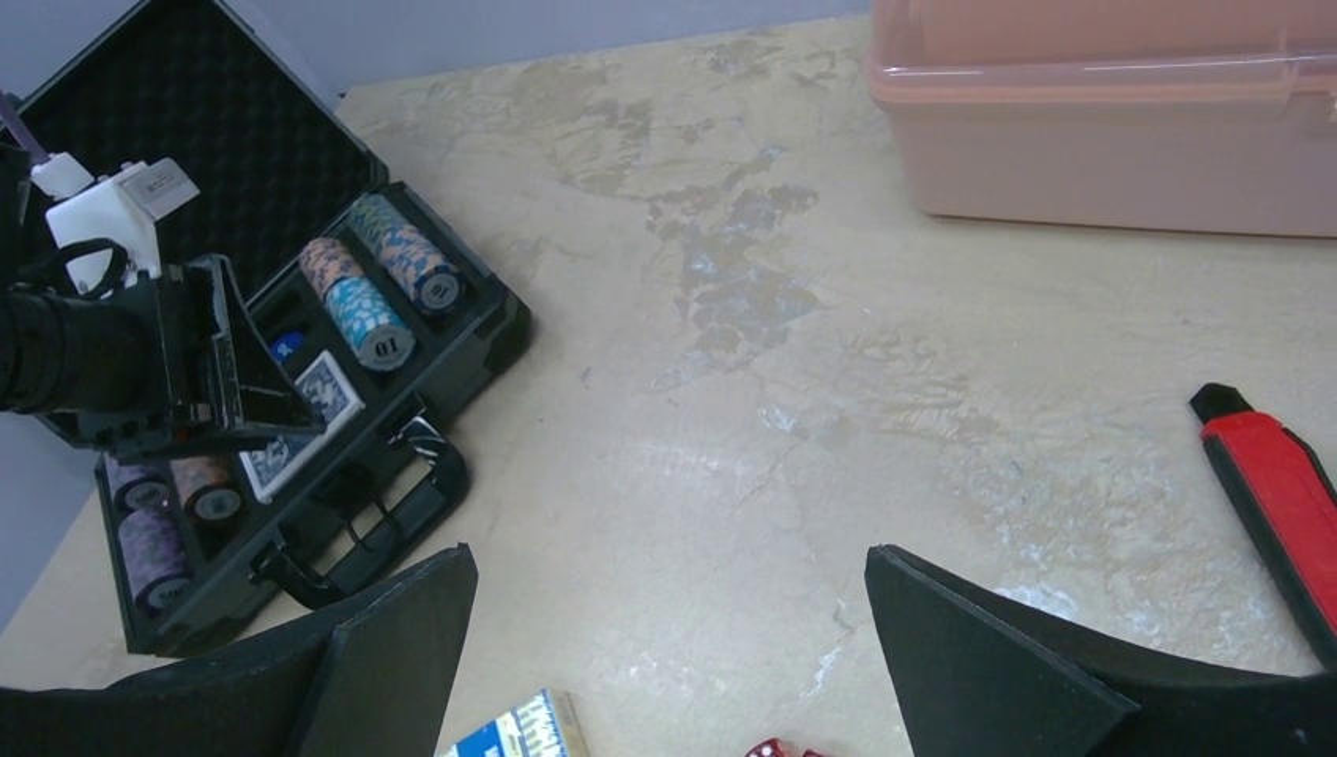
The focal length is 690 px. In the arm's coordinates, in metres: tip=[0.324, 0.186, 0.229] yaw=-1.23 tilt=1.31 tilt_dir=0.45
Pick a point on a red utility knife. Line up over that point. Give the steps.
Red utility knife: pixel (1265, 461)
Going straight down, the gripper lands at: (849, 690)
Offset right in the picture: about 0.187 m
Offset up in the picture: about 0.073 m
Picture right, in the arm's axes = (cos(yaw), sin(yaw)) = (cos(-1.23), sin(-1.23)) = (0.334, -0.942)
Picture up, in the arm's axes = (-sin(yaw), cos(yaw)) = (0.942, 0.334)
Move = offset right * picture right + offset up * picture up = 0.187 * (0.334, -0.942) + 0.073 * (0.942, 0.334) = (0.131, -0.152) m
Goal = tip + move = (0.324, 0.186) + (0.131, -0.152) = (0.455, 0.034) m
Length of the move = sqrt(0.131^2 + (-0.152)^2) = 0.201 m
Lined up already (within 0.02 m)? 0.201 >= 0.02, so no
